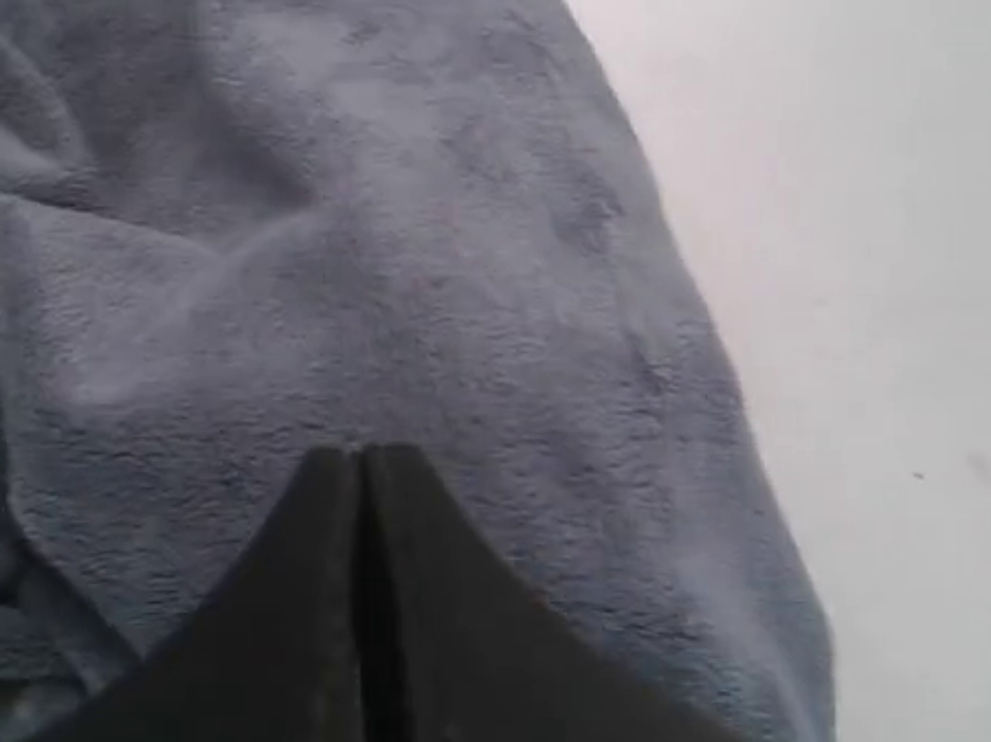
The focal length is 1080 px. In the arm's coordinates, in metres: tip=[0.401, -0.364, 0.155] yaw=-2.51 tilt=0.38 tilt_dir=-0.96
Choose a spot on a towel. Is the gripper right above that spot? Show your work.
Towel: at (183, 154)
Going straight down, the gripper lands at: (351, 412)
Error right in the picture ≈ -0.043 m
Error up in the picture ≈ 0.068 m
Picture right, in the arm's axes = (cos(yaw), sin(yaw)) = (cos(-2.51), sin(-2.51)) = (-0.807, -0.590)
Picture up, in the arm's axes = (-sin(yaw), cos(yaw)) = (0.590, -0.807)
Move = error right * picture right + error up * picture up = -0.043 * (-0.807, -0.590) + 0.068 * (0.590, -0.807) = (0.075, -0.030) m
Target = tip + move = (0.401, -0.364) + (0.075, -0.030) = (0.476, -0.394) m
Distance to move = sqrt(0.075^2 + (-0.030)^2) = 0.081 m
Lined up (within 0.02 m)? 0.081 >= 0.02, so no
